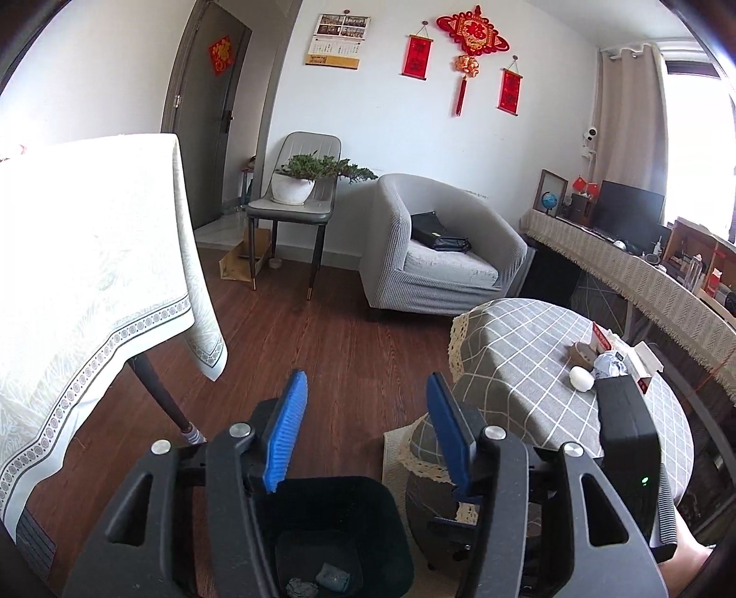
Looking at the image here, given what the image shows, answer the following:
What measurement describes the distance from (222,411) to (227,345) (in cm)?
32.3

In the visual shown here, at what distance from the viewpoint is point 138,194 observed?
0.773 feet

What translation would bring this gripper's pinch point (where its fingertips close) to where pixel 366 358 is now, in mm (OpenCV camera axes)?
(3, 171, 956)

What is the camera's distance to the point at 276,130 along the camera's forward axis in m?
1.403

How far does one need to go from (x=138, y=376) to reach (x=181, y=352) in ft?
1.771

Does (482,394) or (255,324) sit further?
(255,324)

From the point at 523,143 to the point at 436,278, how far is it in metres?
1.205

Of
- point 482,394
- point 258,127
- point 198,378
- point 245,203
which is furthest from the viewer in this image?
point 245,203

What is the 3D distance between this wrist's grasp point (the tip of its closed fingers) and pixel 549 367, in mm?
308

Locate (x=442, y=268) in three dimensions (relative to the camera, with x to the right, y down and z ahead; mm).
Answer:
(321, -151, 1153)

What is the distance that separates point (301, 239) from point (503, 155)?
1421 mm

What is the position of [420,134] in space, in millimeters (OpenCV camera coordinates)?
(323, -1005, 1426)

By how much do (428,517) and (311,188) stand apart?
1396mm

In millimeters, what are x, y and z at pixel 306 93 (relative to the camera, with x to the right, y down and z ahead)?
(-351, -1248, 1298)

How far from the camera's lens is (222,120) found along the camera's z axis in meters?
1.921

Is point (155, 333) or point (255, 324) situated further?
point (255, 324)

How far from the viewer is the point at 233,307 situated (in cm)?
121.2

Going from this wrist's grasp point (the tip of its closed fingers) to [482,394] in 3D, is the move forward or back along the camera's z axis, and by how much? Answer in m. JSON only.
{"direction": "forward", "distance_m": 0.162}

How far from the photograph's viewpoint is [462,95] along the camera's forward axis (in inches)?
50.14

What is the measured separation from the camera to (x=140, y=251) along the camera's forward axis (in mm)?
264

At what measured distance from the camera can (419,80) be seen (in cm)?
125.4

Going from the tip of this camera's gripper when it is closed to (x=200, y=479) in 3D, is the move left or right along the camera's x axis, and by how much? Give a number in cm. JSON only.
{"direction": "left", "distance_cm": 4.6}

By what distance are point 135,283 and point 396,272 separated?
0.960 m

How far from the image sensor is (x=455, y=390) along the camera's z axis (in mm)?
340

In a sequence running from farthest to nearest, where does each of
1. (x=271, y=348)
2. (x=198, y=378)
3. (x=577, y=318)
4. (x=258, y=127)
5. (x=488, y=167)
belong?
(x=258, y=127), (x=488, y=167), (x=271, y=348), (x=198, y=378), (x=577, y=318)

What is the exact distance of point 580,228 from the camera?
113.7 cm

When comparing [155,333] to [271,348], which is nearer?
[155,333]
